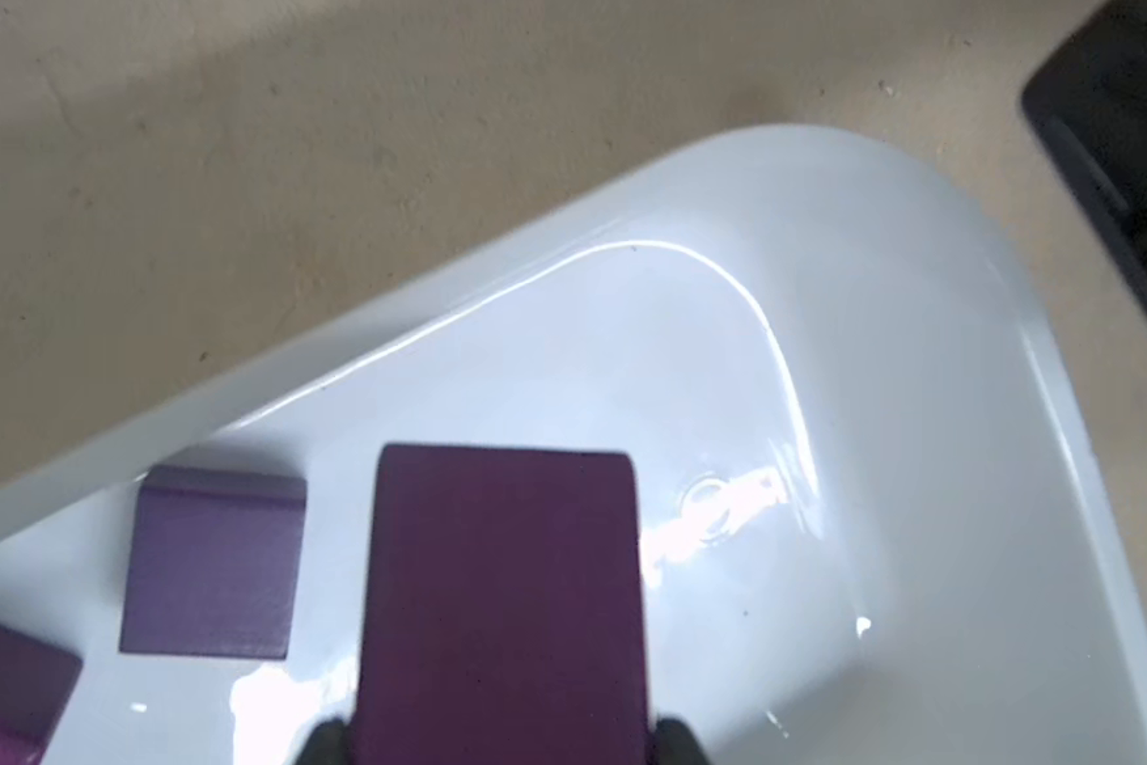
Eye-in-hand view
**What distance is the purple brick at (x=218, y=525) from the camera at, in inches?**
Around 6.3 in.

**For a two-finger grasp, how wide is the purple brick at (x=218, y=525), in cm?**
Around 3.0 cm.

